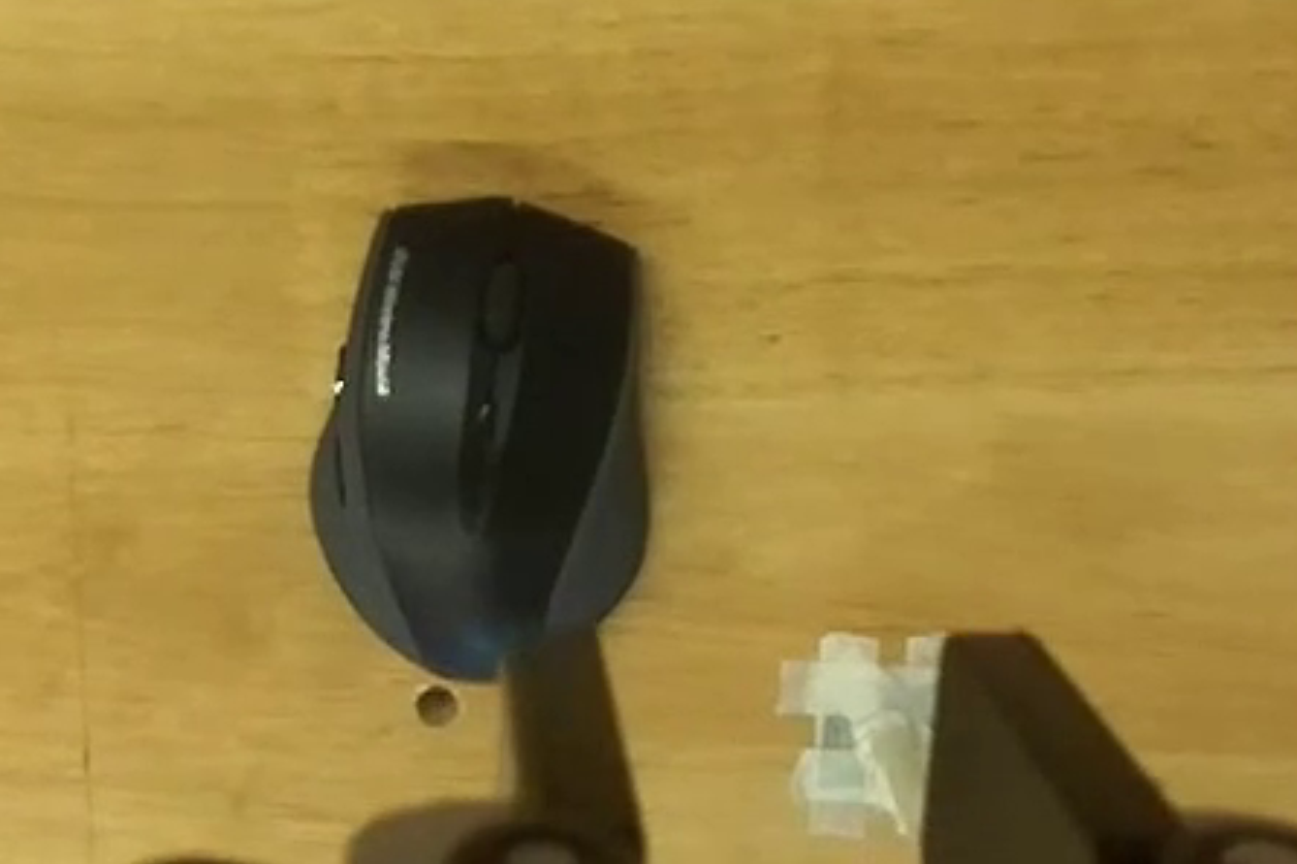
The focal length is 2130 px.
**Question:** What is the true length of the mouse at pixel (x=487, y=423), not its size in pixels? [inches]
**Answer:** 4.0 inches

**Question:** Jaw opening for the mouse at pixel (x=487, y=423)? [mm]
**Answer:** 66 millimeters

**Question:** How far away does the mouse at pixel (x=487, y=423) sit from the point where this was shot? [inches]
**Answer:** 16.6 inches

